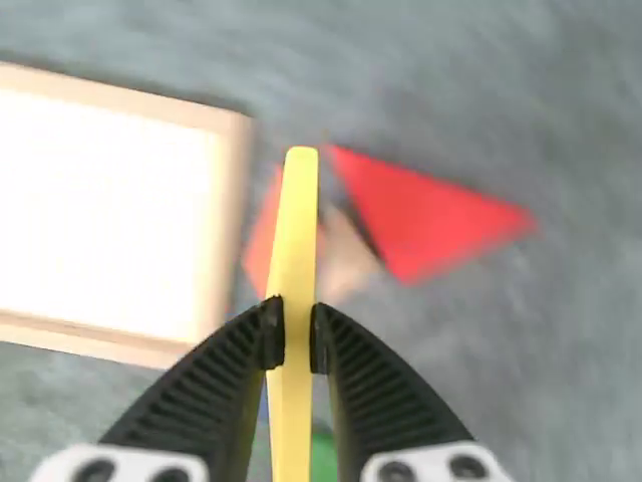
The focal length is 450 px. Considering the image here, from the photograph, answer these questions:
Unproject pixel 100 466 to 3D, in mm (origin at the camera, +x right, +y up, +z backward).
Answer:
(-36, -36, -72)

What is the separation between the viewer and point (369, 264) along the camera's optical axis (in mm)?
205

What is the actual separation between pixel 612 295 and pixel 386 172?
0.419 feet

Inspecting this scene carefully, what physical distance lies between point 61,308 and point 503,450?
0.23 metres

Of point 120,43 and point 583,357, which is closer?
point 120,43

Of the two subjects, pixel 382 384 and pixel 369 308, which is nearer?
pixel 382 384

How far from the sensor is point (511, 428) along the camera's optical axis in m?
0.23

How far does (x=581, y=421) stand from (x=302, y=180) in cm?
20.4

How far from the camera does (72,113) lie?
189mm

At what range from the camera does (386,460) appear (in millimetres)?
76

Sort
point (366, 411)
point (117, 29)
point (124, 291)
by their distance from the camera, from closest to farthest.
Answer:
point (366, 411) → point (117, 29) → point (124, 291)

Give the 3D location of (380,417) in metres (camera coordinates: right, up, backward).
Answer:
(0.010, -0.034, -0.087)

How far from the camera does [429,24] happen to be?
189mm

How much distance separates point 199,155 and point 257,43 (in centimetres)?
5.2

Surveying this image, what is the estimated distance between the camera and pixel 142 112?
7.40 inches

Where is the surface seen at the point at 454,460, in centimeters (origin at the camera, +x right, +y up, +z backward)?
(2.1, -3.6, -7.6)

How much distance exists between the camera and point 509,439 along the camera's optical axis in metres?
0.24

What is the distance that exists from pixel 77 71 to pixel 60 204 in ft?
0.19

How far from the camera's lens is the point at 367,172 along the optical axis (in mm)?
195

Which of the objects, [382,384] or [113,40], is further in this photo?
[113,40]

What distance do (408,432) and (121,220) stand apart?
0.17m

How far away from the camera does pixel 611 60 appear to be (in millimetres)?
194

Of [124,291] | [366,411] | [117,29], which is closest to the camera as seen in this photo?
[366,411]
